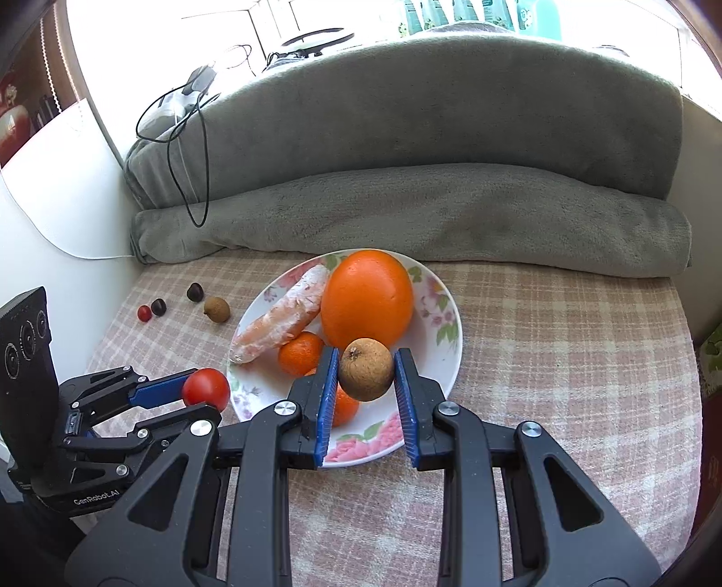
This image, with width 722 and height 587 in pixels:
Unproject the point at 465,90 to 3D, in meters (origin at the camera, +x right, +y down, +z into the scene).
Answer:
(0.084, -0.159, 0.175)

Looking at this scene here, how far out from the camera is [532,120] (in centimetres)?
17.1

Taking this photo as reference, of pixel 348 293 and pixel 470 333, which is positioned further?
pixel 470 333

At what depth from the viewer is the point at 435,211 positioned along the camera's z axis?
23.6 cm

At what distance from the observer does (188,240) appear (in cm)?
36.8

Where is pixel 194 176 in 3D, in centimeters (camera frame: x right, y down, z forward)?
(-25.1, -16.2, 33.6)

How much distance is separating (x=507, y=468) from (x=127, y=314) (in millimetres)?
539

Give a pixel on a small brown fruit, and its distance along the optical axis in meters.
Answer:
[365,368], 0.109 meters

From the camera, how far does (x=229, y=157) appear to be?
0.295 m

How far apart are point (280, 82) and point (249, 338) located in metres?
0.238

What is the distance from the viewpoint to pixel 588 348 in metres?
0.160

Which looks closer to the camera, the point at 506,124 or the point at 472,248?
the point at 506,124

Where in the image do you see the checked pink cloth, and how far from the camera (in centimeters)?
(541, 342), 17.9 centimeters

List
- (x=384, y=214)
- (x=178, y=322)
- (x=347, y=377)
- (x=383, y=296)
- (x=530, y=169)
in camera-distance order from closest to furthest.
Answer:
(x=347, y=377), (x=383, y=296), (x=530, y=169), (x=384, y=214), (x=178, y=322)

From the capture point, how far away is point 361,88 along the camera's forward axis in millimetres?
201

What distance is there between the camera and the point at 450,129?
0.208 meters

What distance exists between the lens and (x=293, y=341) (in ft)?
0.626

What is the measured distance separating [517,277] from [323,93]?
0.805 feet

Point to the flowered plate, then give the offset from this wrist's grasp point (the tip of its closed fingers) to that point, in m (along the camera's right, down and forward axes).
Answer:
(445, 311), offset (0.056, -0.018, 0.058)

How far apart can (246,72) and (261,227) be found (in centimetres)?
40.7
